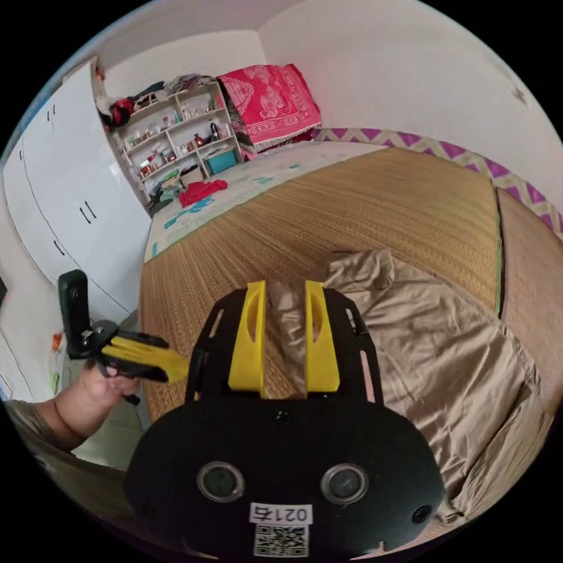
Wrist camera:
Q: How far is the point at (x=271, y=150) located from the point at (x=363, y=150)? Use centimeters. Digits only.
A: 120.0
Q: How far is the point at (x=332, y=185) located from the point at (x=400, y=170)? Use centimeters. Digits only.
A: 50.9
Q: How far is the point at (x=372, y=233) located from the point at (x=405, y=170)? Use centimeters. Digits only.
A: 79.8
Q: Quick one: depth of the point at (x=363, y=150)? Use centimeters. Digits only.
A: 122.4
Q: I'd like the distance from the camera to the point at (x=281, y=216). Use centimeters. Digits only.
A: 66.8
